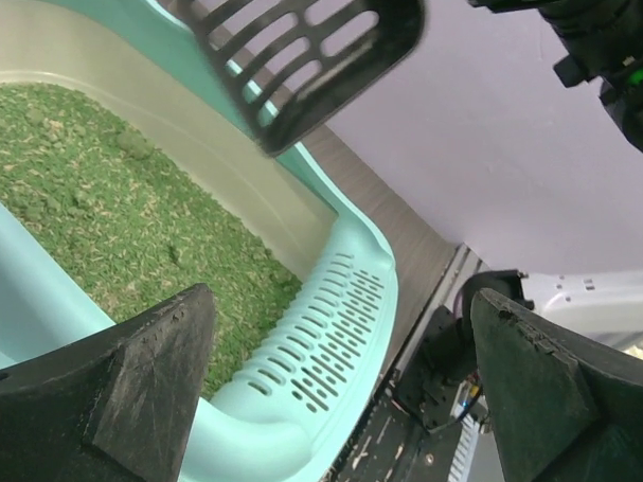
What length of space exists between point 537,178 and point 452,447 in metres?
0.446

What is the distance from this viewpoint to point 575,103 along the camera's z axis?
25.66 inches

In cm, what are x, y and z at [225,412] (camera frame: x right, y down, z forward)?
(-5.7, 10.2, 27.4)

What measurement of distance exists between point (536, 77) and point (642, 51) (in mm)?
383

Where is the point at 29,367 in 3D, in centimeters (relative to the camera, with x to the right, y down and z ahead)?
(-5.3, 2.3, 8.5)

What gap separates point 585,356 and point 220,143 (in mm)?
467

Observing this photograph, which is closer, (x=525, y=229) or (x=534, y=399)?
(x=534, y=399)

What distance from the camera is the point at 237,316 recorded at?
17.63 inches

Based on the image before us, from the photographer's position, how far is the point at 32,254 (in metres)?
0.228

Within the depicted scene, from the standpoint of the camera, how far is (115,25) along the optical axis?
0.472 m

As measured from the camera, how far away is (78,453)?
7.7cm

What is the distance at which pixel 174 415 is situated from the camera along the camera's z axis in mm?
117

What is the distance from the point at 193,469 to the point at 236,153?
0.338 m

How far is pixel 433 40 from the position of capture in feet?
2.319

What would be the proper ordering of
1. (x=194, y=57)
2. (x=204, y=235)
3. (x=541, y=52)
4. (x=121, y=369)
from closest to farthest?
(x=121, y=369) < (x=194, y=57) < (x=204, y=235) < (x=541, y=52)

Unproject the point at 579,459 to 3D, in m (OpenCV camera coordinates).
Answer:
(0.046, 0.038, 0.077)

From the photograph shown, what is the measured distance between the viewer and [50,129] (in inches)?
17.97

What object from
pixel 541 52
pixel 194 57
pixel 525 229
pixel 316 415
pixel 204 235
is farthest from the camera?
pixel 525 229

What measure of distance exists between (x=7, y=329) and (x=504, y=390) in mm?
234

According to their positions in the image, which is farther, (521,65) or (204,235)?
(521,65)

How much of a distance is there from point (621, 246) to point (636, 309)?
1.077ft

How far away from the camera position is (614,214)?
0.685m

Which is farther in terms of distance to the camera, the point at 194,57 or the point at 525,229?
the point at 525,229
